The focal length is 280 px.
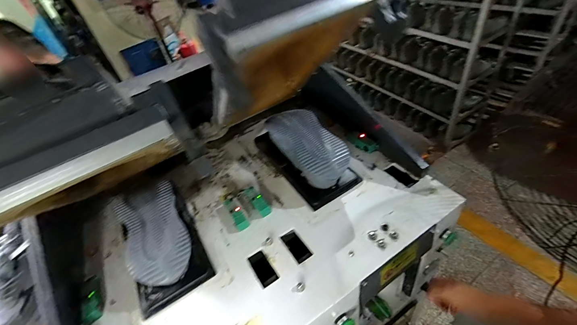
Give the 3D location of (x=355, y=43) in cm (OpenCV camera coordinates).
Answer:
(48.1, -85.9, 201.3)

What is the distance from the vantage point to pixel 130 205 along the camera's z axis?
60.4cm

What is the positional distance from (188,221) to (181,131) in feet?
1.147

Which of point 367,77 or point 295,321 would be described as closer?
point 295,321

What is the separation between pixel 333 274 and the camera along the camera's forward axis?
0.522m

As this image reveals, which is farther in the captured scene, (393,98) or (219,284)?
(393,98)

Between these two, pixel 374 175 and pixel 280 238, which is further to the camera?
pixel 374 175

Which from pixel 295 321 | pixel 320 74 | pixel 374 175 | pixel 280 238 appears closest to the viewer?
pixel 295 321

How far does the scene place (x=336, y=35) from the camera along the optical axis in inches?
22.02

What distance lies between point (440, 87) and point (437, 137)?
31.9 cm

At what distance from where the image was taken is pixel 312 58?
0.663m

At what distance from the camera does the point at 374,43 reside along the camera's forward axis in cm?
184.3

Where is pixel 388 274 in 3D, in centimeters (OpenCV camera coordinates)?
(20.1, 22.5, 56.2)

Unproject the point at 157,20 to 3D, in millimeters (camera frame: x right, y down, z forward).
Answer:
(-1094, -1188, 2335)

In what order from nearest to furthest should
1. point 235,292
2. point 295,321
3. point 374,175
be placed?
point 295,321 → point 235,292 → point 374,175

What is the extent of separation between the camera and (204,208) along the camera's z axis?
2.276 feet

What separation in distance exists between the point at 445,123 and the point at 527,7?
2.942 feet

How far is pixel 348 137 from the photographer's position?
0.779 meters

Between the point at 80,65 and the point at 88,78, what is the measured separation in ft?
0.055

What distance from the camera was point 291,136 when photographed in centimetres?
67.7

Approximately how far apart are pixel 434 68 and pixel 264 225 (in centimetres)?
143.3

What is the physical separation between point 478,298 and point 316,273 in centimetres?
29.7

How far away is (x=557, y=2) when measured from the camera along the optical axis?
5.793ft
